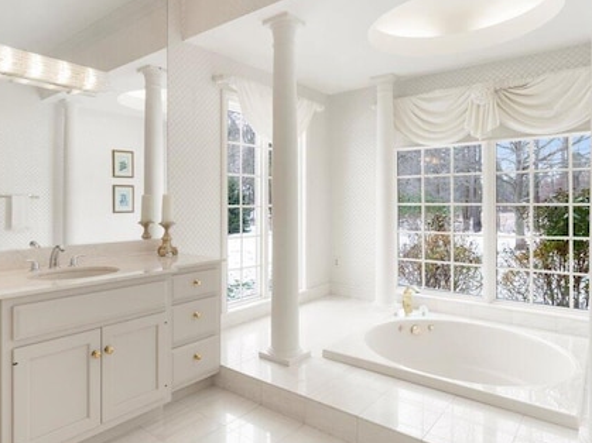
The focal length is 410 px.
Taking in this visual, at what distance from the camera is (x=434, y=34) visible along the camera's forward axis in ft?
12.3

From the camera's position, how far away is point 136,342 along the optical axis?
214 cm

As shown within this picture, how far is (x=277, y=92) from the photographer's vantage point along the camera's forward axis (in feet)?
9.21

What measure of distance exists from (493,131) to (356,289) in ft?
7.13

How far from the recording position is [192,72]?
3.16 m

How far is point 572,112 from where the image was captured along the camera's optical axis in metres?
3.47

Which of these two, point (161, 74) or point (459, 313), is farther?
point (459, 313)

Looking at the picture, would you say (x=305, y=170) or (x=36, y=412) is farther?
(x=305, y=170)

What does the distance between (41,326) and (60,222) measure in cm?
82

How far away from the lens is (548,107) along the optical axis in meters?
3.57

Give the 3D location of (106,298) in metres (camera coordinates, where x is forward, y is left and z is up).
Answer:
(1.98, 0.96, -0.38)

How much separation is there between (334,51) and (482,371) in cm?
290

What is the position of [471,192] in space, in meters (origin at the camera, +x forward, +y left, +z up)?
(4.21, -1.70, 0.30)

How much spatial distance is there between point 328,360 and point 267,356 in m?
0.43

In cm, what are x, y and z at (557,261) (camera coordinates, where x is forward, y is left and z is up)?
(384, -224, -33)

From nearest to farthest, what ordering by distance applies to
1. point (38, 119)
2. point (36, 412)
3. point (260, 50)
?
point (36, 412) → point (38, 119) → point (260, 50)

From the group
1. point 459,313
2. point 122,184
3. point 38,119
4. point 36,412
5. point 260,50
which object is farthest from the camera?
point 459,313

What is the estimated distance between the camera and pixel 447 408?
2362mm

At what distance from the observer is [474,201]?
4195mm

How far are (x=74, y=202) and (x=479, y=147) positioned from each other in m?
3.65

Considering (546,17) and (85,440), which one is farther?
(546,17)

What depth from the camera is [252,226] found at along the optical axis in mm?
4025

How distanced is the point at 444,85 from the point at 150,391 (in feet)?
12.3
